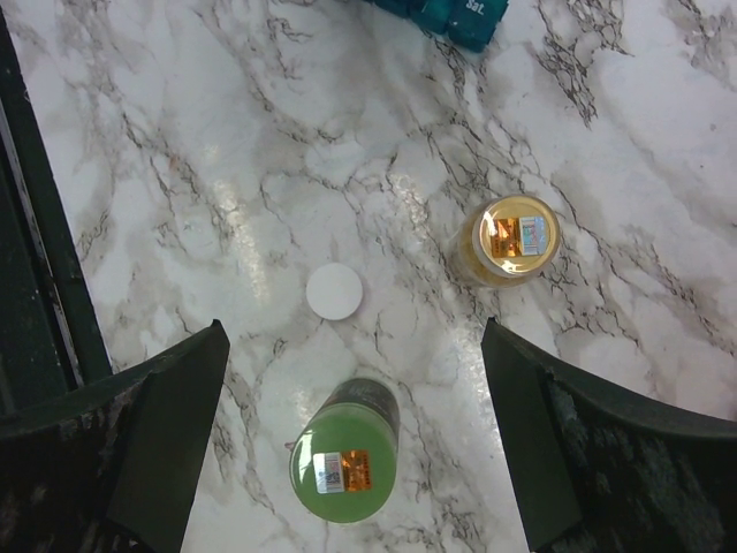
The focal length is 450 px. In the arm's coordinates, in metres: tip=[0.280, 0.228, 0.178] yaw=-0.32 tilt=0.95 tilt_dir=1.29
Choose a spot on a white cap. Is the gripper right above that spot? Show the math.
White cap: at (334, 285)
Spot straight below the gripper: (376, 325)
Offset right in the image ≈ -0.027 m
Offset up in the image ≈ 0.028 m
Image right, in the arm's axes = (cos(yaw), sin(yaw)) = (cos(-0.32), sin(-0.32)) = (0.949, -0.315)
Image up, in the arm's axes = (-sin(yaw), cos(yaw)) = (0.315, 0.949)
Move = offset right · image right + offset up · image up = -0.027 · (0.949, -0.315) + 0.028 · (0.315, 0.949) = (-0.017, 0.035) m
Goal = tip + move = (0.280, 0.228) + (-0.017, 0.035) = (0.263, 0.263) m
Length of the move = √((-0.017)² + 0.035²) = 0.039 m
Lined up (within 0.02 m)? 0.039 ≥ 0.02, so no
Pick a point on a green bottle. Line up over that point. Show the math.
Green bottle: at (343, 454)
Spot straight below the gripper: (376, 325)
Offset right in the image ≈ -0.011 m
Offset up in the image ≈ -0.055 m
Image right, in the arm's axes = (cos(yaw), sin(yaw)) = (cos(-0.32), sin(-0.32)) = (0.949, -0.315)
Image up, in the arm's axes = (-sin(yaw), cos(yaw)) = (0.315, 0.949)
Move = offset right · image right + offset up · image up = -0.011 · (0.949, -0.315) + (-0.055) · (0.315, 0.949) = (-0.028, -0.049) m
Goal = tip + move = (0.280, 0.228) + (-0.028, -0.049) = (0.252, 0.179) m
Length of the move = √((-0.028)² + (-0.049)²) = 0.056 m
Lined up before moving (within 0.02 m)? 0.056 ≥ 0.02, so no
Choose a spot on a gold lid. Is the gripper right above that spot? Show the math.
Gold lid: at (518, 230)
Spot straight below the gripper: (376, 325)
Offset right in the image ≈ 0.073 m
Offset up in the image ≈ 0.046 m
Image right, in the arm's axes = (cos(yaw), sin(yaw)) = (cos(-0.32), sin(-0.32)) = (0.949, -0.315)
Image up, in the arm's axes = (-sin(yaw), cos(yaw)) = (0.315, 0.949)
Move = offset right · image right + offset up · image up = 0.073 · (0.949, -0.315) + 0.046 · (0.315, 0.949) = (0.084, 0.021) m
Goal = tip + move = (0.280, 0.228) + (0.084, 0.021) = (0.364, 0.249) m
Length of the move = √(0.084² + 0.021²) = 0.087 m
Lined up (within 0.02 m)? 0.087 ≥ 0.02, so no
